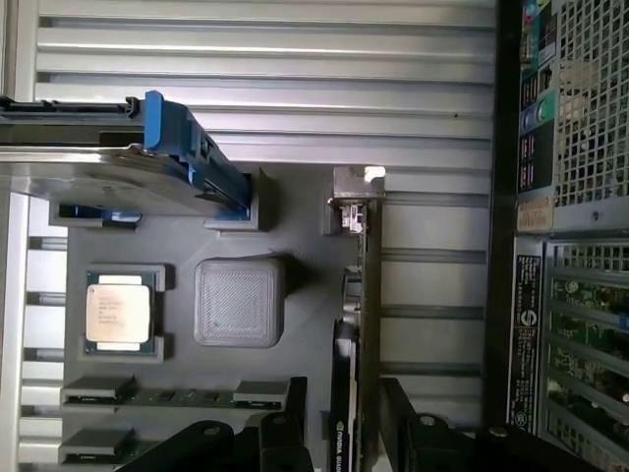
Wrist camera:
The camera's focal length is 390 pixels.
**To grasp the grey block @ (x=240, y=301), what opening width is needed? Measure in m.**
0.029 metres

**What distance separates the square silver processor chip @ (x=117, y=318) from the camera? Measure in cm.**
25.0 centimetres

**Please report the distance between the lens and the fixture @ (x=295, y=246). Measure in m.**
0.266 metres

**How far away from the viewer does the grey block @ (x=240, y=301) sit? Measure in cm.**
12.4 centimetres

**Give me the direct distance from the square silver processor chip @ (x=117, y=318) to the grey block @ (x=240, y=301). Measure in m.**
0.166 metres

